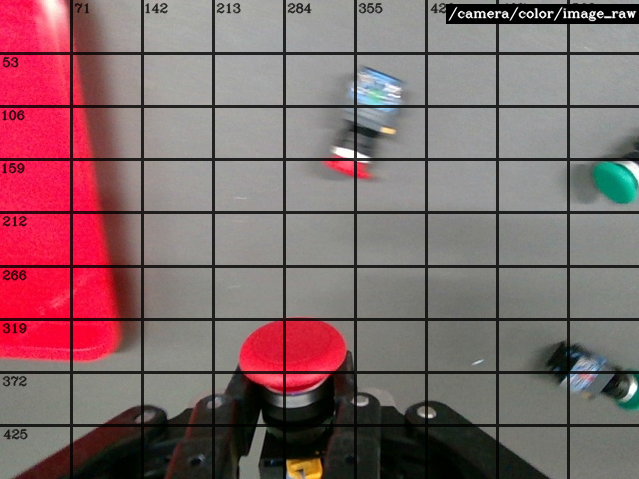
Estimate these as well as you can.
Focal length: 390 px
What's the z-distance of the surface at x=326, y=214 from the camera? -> 340 millimeters
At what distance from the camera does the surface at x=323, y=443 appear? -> 131 millimeters
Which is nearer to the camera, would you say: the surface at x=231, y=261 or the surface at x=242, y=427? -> the surface at x=242, y=427
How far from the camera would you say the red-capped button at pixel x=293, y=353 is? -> 131 millimeters
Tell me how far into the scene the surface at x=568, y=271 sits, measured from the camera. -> 351 millimeters
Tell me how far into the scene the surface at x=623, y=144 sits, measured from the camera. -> 312 millimeters
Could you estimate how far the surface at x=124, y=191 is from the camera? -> 339 millimeters
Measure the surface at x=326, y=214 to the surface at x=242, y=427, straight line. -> 234 millimeters
